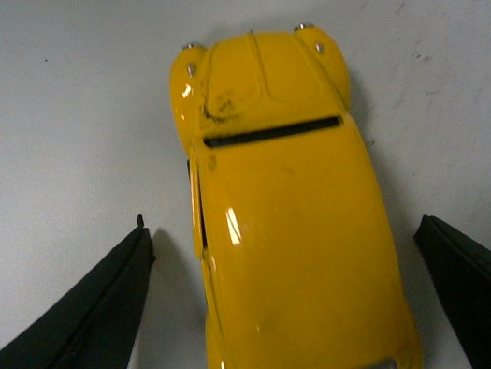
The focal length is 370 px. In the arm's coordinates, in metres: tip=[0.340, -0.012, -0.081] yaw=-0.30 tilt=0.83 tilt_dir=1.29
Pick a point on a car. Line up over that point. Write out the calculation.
Car: at (285, 219)
Spot straight below the gripper: (268, 232)
Offset right in the image ≈ 0.002 m
Offset up in the image ≈ 0.001 m
Image right, in the arm's axes = (cos(yaw), sin(yaw)) = (cos(-0.30), sin(-0.30)) = (0.955, -0.296)
Image up, in the arm's axes = (-sin(yaw), cos(yaw)) = (0.296, 0.955)
Move = offset right × image right + offset up × image up = 0.002 × (0.955, -0.296) + 0.001 × (0.296, 0.955) = (0.002, 0.000) m
New position = tip + move = (0.340, -0.012) + (0.002, 0.000) = (0.342, -0.012) m
Distance to move = √(0.002² + 0.000²) = 0.002 m
Lined up before moving (within 0.02 m)? 0.002 < 0.02, so yes
